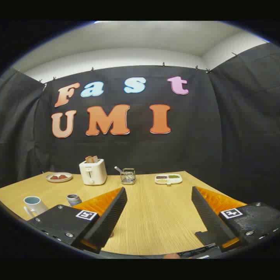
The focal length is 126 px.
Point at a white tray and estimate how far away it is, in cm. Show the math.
Location: (168, 178)
Endpoints: (154, 179), (182, 179)
Span in pixels = 182 - 154 = 28 px
Physical span ≈ 17.8 cm
Depth = focal length × physical span / span in pixels = 126 × 17.8 / 28 = 80.1 cm
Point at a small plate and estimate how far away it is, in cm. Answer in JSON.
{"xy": [59, 177], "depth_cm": 72.8}
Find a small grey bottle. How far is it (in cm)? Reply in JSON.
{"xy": [73, 199], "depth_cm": 17.3}
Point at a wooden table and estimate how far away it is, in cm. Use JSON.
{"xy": [151, 217], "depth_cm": 36.2}
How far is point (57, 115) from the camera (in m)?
0.915
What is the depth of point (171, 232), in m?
0.265
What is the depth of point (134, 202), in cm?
49.5
